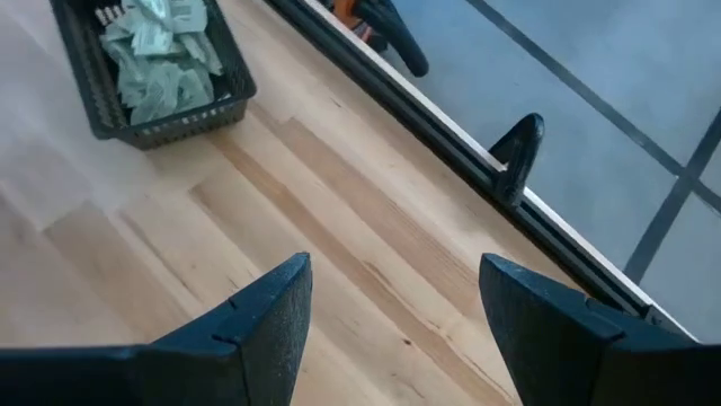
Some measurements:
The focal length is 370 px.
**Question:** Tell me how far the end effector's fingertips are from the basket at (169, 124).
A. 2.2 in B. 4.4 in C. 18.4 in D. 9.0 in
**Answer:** D

